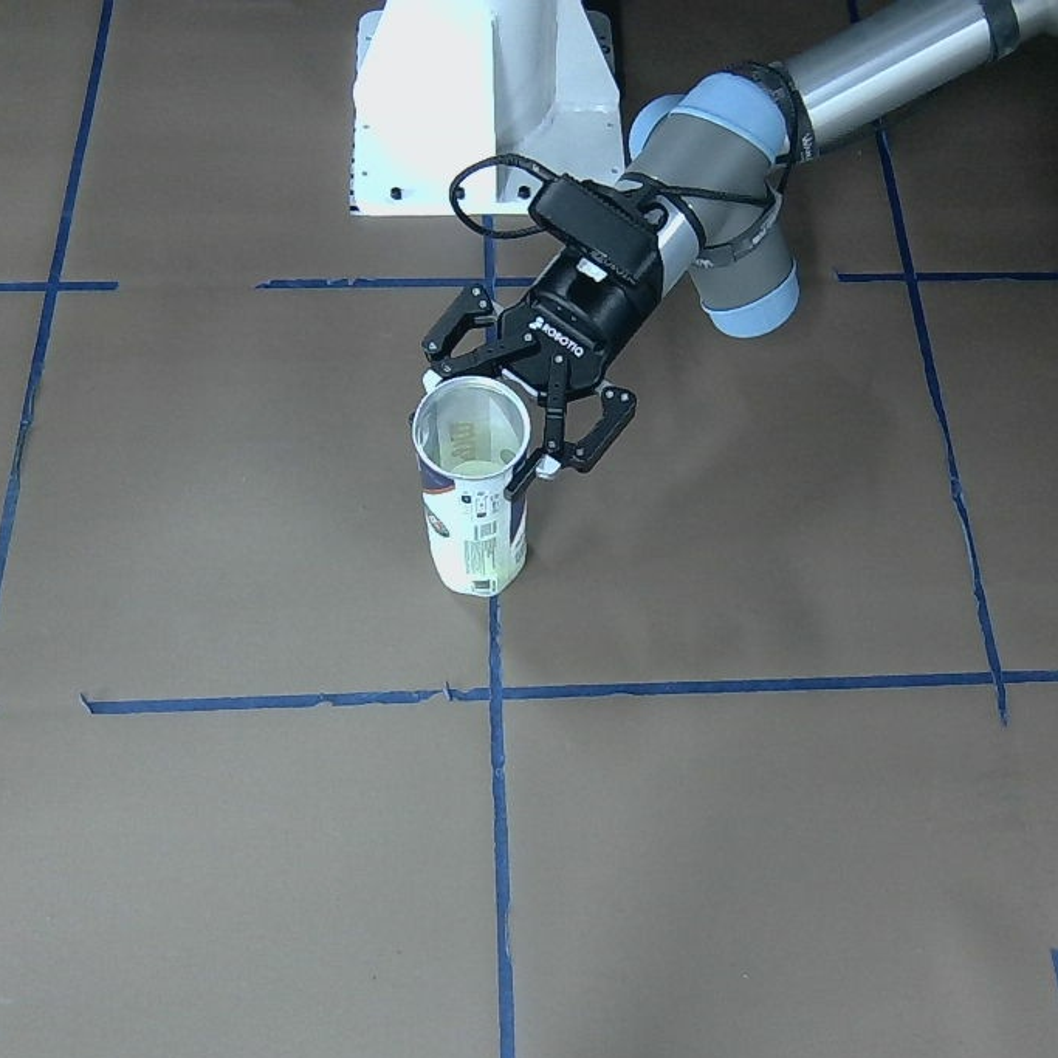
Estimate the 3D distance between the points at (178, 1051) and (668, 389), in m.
0.647
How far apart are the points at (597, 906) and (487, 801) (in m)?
0.111
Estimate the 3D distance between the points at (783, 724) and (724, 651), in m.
0.073
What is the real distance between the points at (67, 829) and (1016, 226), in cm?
100.2
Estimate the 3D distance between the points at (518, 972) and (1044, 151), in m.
0.945
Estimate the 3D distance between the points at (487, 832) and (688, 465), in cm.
35.4
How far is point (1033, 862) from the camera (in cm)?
79.6
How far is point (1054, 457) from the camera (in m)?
0.951
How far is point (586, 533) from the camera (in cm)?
89.1
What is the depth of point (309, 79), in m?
1.084
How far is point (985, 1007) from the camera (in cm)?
75.0
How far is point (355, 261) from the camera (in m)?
1.003
